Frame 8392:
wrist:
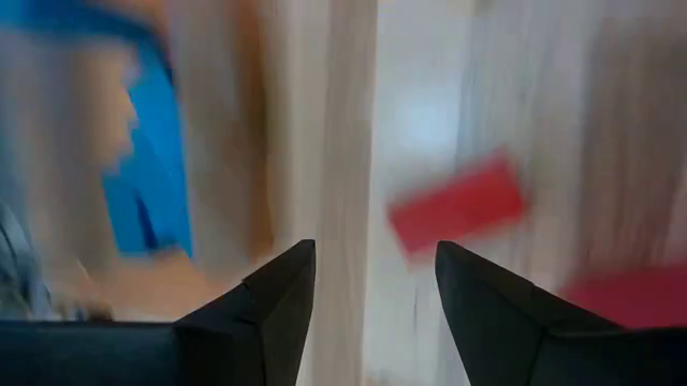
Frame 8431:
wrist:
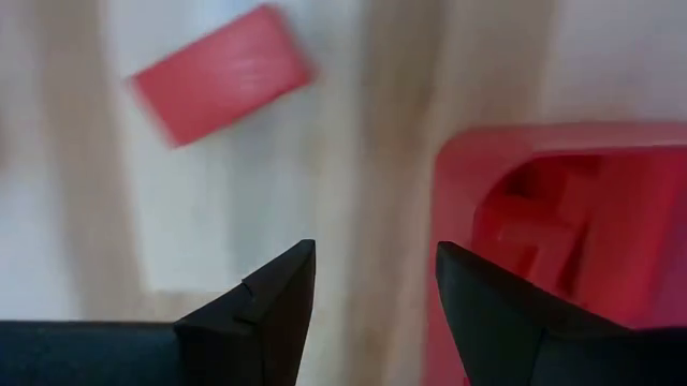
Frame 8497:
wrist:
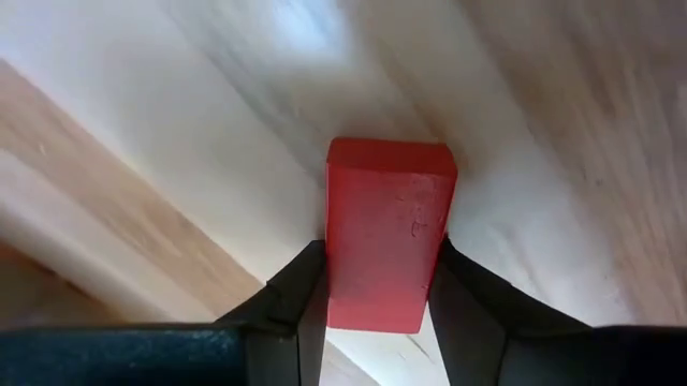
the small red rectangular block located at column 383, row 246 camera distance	8.4cm
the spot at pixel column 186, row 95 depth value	8.2cm
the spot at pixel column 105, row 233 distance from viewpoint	11.2cm
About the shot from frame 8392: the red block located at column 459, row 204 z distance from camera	15.7cm
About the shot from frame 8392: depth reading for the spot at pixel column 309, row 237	20.7cm
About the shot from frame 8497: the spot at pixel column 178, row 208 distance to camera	10.3cm
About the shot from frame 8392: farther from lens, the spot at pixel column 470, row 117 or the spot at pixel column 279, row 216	the spot at pixel column 279, row 216
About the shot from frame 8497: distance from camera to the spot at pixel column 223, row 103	8.2cm
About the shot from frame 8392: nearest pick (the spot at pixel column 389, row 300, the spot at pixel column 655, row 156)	the spot at pixel column 655, row 156
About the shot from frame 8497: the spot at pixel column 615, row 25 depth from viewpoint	6.6cm
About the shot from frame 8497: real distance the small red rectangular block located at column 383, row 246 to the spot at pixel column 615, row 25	6.4cm
